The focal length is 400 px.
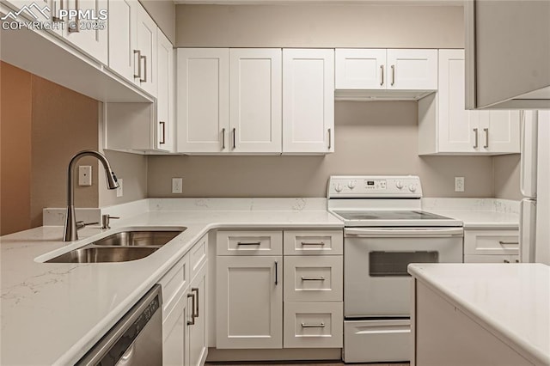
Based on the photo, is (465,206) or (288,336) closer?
(288,336)

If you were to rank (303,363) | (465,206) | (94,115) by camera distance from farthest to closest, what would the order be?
(465,206) → (303,363) → (94,115)

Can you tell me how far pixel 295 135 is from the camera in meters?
2.87

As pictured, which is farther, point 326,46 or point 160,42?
point 326,46

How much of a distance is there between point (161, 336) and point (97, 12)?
4.00ft

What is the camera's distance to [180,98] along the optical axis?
2.86 metres

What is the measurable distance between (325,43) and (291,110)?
58cm

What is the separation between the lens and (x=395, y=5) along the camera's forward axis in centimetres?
300

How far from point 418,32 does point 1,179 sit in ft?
9.68

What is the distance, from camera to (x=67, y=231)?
1.74m

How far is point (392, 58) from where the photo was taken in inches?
115

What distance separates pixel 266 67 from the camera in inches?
113

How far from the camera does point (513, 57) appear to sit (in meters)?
0.68

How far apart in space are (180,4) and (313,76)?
1134mm

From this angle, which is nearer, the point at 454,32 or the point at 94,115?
the point at 94,115

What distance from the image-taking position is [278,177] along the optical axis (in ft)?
10.5

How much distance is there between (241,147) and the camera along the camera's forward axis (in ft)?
9.43

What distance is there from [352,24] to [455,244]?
68.7 inches

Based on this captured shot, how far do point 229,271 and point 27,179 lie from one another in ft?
4.25

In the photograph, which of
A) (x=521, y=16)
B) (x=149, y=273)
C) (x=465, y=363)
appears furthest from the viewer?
(x=149, y=273)

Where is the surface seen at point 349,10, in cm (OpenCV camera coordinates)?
(56, -130, 300)

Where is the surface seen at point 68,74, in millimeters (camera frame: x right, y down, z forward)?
(-879, -463, 1688)

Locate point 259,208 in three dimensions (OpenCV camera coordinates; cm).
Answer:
(-12, 20, 317)
